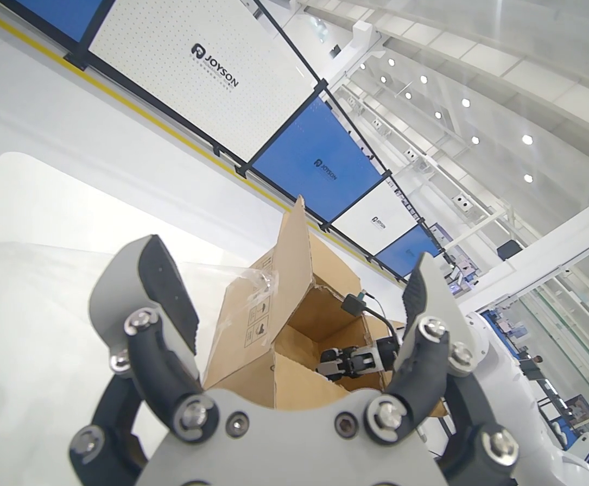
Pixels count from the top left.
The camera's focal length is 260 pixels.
**Question:** is pixel x=497, y=234 closer than 56 feet to the camera
a. No
b. Yes
**Answer:** b. Yes

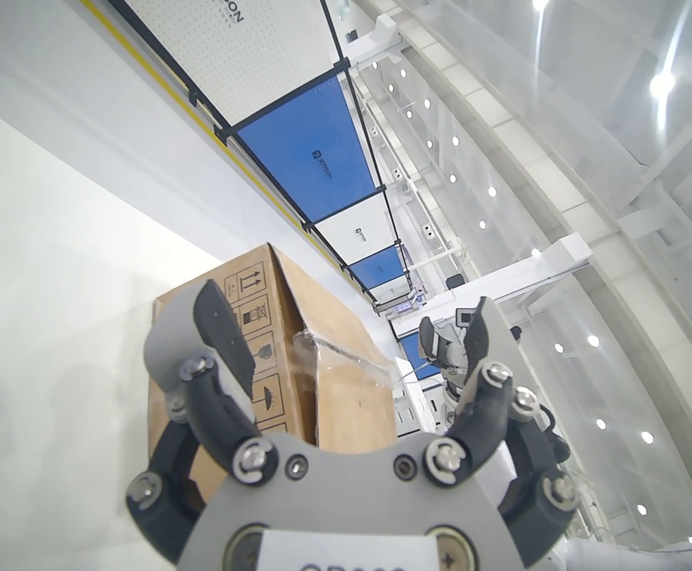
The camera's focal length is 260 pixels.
**Question:** is pixel x=333, y=75 closer than 4.5 feet to the camera
a. No
b. Yes
**Answer:** a. No

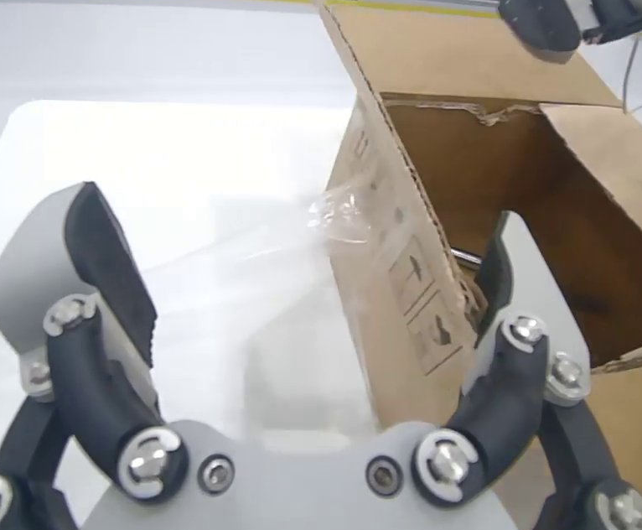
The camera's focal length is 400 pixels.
**Question:** is pixel x=199, y=40 closer than 2.2 feet to the camera
a. Yes
b. No
**Answer:** b. No

